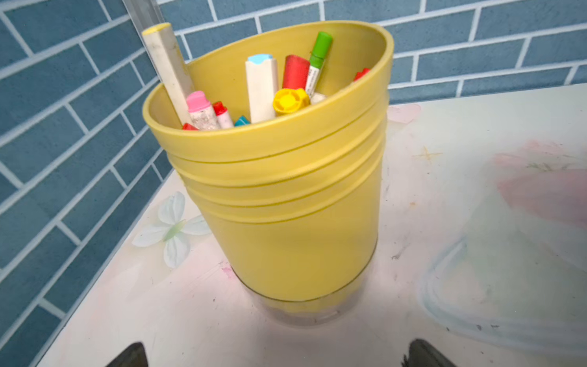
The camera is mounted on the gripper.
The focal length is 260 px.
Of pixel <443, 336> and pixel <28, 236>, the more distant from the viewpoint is pixel <28, 236>.
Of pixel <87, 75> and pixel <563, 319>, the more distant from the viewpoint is pixel <87, 75>.
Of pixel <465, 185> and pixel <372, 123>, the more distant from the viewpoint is pixel <465, 185>.
